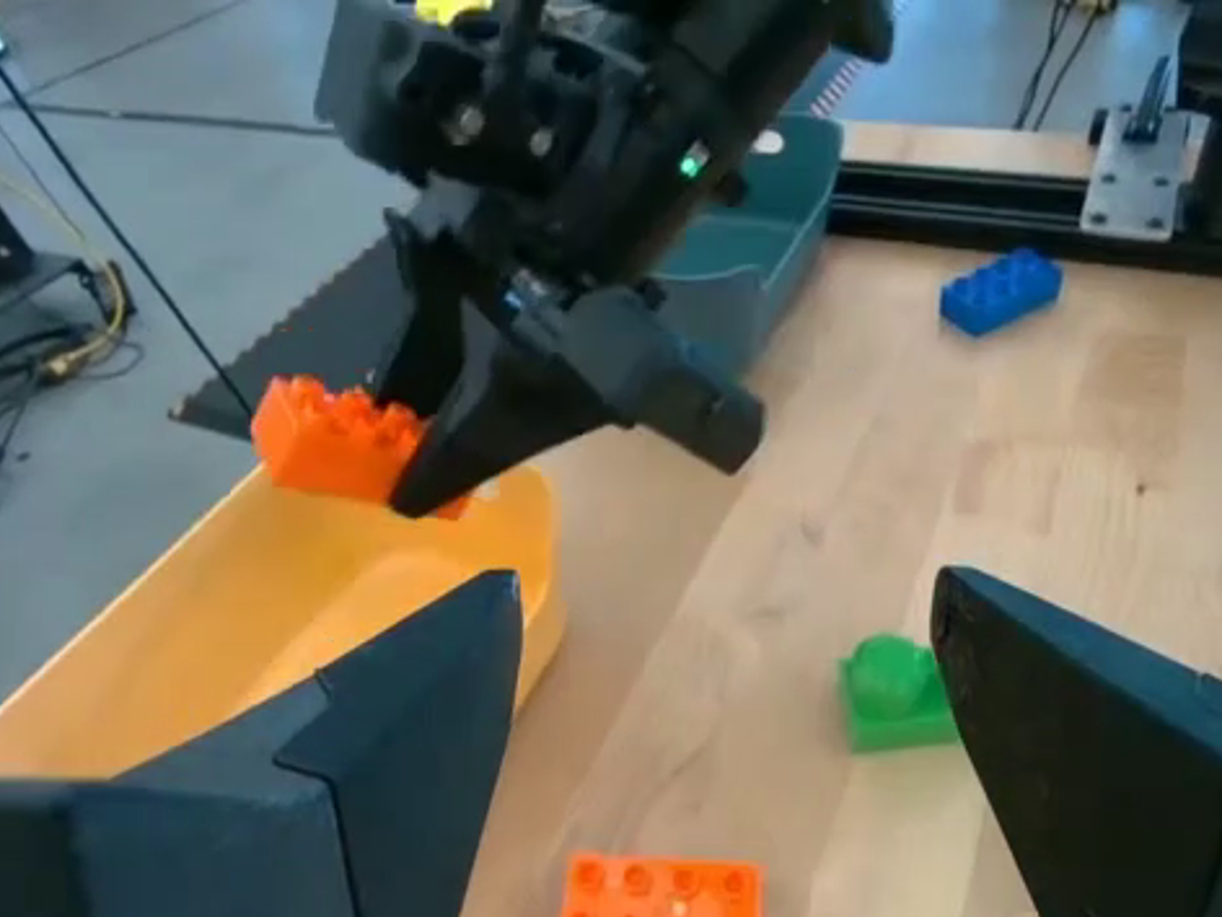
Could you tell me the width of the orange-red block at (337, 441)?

3.1 cm

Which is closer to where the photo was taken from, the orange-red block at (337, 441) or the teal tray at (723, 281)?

the orange-red block

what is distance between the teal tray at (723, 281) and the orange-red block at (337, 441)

23.3 cm

